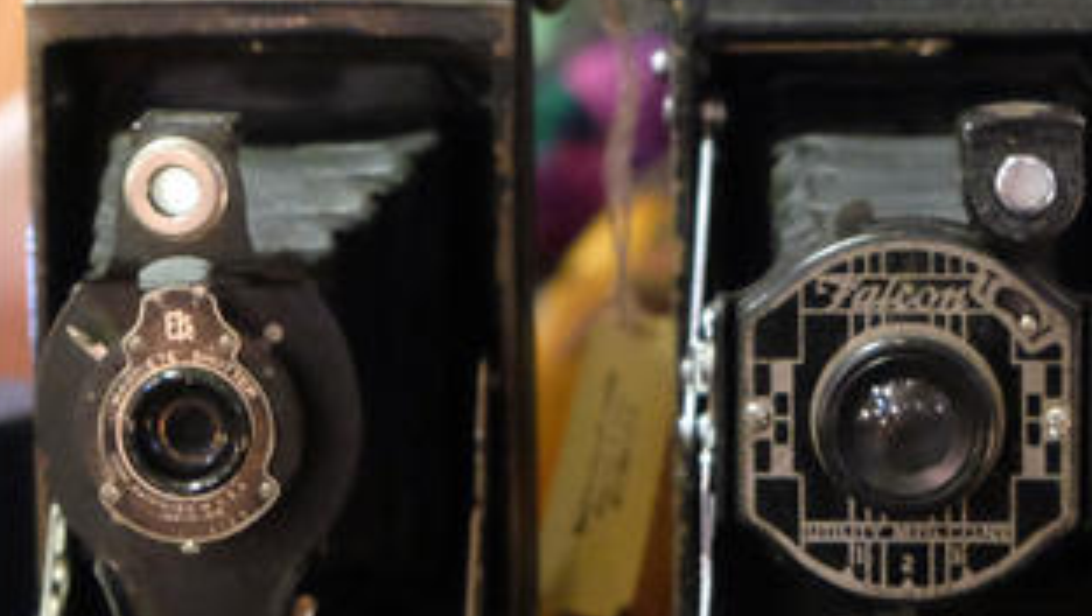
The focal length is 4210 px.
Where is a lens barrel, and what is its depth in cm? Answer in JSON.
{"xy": [908, 421], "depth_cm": 68.2}
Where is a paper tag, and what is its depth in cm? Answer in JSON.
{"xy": [610, 467], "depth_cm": 78.5}
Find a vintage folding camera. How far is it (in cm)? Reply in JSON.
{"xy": [915, 341], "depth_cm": 68.1}
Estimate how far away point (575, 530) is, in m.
0.787
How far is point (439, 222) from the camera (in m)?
0.761
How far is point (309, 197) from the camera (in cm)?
73.4
